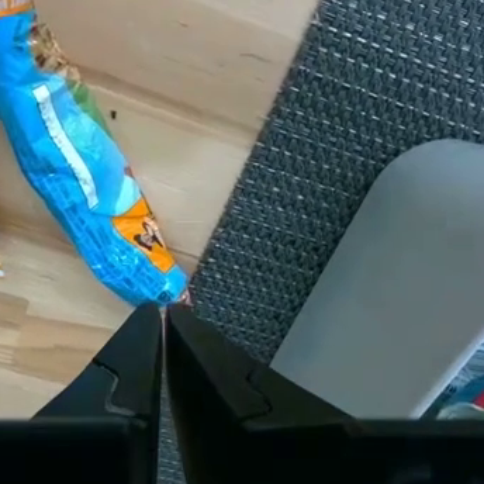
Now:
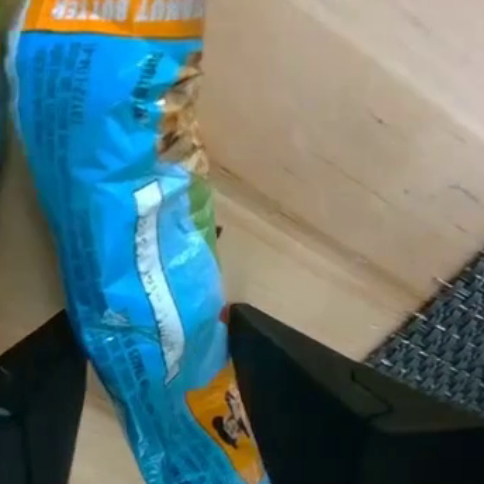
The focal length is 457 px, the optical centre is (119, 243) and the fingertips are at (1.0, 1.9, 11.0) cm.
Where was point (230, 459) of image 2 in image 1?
[147, 256]
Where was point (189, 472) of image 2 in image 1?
[120, 265]
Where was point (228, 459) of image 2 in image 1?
[146, 256]
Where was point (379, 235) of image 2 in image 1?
[213, 96]
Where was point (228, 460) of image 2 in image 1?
[146, 257]
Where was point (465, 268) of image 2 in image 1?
[273, 104]
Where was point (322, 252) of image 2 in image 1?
[183, 115]
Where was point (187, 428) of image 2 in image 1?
[114, 238]
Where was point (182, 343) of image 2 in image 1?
[91, 179]
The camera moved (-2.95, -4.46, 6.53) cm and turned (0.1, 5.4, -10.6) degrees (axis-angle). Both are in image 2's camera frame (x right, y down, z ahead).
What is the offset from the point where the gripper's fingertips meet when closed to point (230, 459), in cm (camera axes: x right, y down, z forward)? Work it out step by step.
Same point in image 1: (147, 256)
Lens distortion: small
Corrected for the turn = (147, 256) rotated by (-0.1, -5.4, 10.6) degrees = (101, 258)
Disparity in y = 258 - 459 = -201 px
Pixels from centre = 258 - 243 = 15 px
Depth = (focal length × move down - pixels from centre × move ahead) / disparity = (457 × (-4.46) - 15 × 6.53) / (-201) = (-2038.22 - 97.95) / (-201) = -2136.17 / (-201) = 10.6 cm
Right of the camera = (x - centre x) × depth / focal length = (230 - 119) × 10.6 / 457 = 2.6 cm
Down from the camera = (y - centre y) × depth / focal length = (459 - 243) × 10.6 / 457 = 5.0 cm
Offset = (right, down, depth) - fingertips = (2.6, 5.0, 10.6) - (1.0, 1.9, 11.0) = (1.6, 3.1, -0.4) cm
Between the fingers? no
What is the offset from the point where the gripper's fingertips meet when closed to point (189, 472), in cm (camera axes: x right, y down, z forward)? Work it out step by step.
Same point in image 1: (120, 265)
Lens distortion: small
Corrected for the turn = (120, 265) rotated by (-0.1, -5.4, 10.6) degrees = (73, 262)
Disparity in y = 262 - 472 = -210 px
Pixels from centre = 262 - 243 = 19 px
Depth = (focal length × move down - pixels from centre × move ahead) / disparity = (457 × (-4.46) - 19 × 6.53) / (-210) = (-2038.22 - 124.07) / (-210) = -2162.29 / (-210) = 10.3 cm
Right of the camera = (x - centre x) × depth / focal length = (189 - 119) × 10.3 / 457 = 1.6 cm
Down from the camera = (y - centre y) × depth / focal length = (472 - 243) × 10.3 / 457 = 5.2 cm
Offset = (right, down, depth) - fingertips = (1.6, 5.2, 10.3) - (1.0, 1.9, 11.0) = (0.6, 3.3, -0.7) cm
Between the fingers? no
